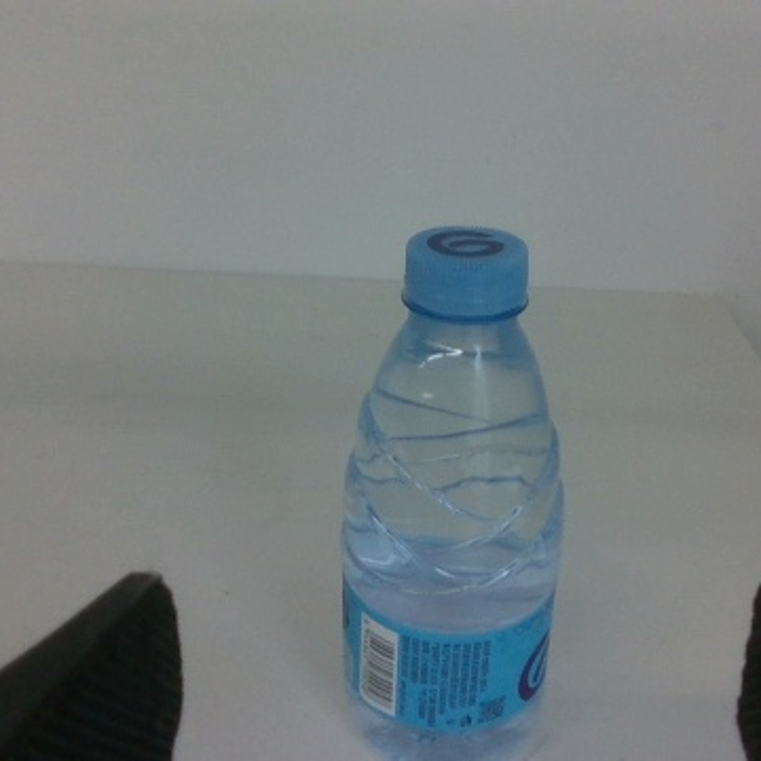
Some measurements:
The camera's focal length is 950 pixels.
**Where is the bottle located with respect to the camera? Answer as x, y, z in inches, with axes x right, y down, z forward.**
0.4, 1.1, 9.6

